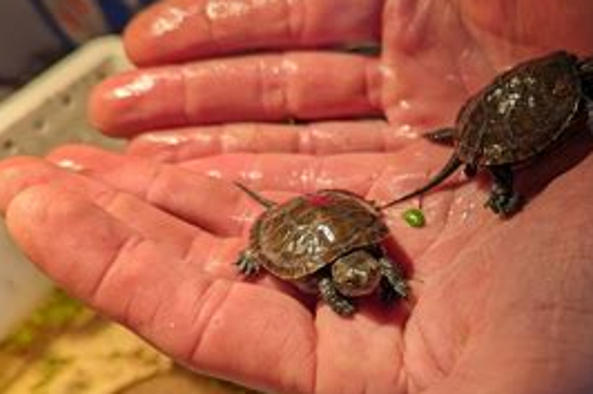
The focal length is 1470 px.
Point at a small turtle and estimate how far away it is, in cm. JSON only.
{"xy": [533, 114], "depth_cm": 31.0}
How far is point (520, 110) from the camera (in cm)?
30.9
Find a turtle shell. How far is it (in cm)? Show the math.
Position in the image: (315, 232)
Opposite edges: (255, 248), (380, 214)
Apparent size = sqrt((380 - 255)**2 + (248 - 214)**2) = 130 px
Actual size ~ 2.7 cm
Distance from the camera = focal length * actual size / apparent size = 1470 * 2.7 / 130 = 30.5 cm
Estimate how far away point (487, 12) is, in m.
0.343
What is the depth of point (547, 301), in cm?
25.2
